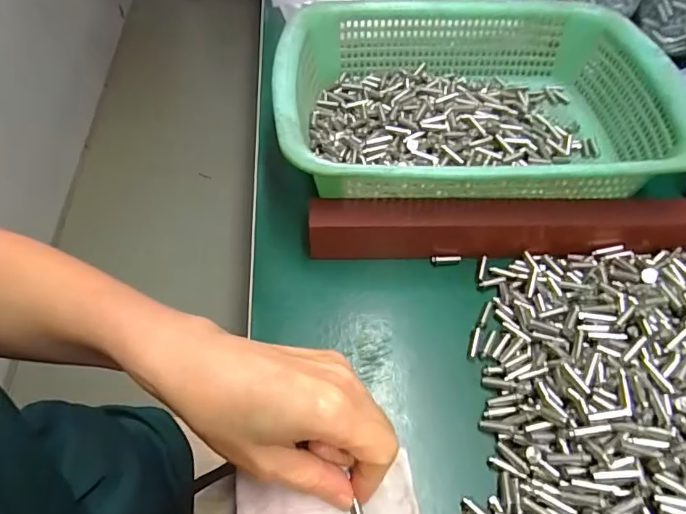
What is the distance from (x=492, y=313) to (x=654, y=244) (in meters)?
0.15

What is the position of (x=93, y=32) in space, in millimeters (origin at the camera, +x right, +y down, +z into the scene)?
(-737, -665, 1406)

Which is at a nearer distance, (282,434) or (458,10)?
(282,434)

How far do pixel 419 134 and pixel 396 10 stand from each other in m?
0.13

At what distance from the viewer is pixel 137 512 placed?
0.32 meters

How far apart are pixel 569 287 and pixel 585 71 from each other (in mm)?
236

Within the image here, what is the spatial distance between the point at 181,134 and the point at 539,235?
1.84 meters

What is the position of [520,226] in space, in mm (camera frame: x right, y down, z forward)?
(123, -21, 307)

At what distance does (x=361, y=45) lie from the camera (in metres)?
0.42

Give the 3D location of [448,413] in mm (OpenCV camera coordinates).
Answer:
(107, 158, 448)

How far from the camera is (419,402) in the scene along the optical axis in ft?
1.51

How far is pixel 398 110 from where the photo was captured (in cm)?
37.9

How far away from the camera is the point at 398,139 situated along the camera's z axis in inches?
14.22

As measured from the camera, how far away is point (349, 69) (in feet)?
1.45

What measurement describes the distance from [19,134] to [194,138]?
574mm

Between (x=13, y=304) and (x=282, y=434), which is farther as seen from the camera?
(x=13, y=304)

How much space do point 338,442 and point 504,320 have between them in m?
0.15

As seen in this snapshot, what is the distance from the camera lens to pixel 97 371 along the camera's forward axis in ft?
2.10

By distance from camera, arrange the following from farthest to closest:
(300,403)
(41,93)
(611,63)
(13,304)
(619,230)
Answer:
1. (41,93)
2. (611,63)
3. (619,230)
4. (13,304)
5. (300,403)

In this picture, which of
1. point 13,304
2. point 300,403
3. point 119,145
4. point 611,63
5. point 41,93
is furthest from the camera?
point 119,145

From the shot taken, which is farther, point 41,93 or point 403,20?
point 41,93

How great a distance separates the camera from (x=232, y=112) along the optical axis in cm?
181.6

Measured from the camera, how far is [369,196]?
0.32m
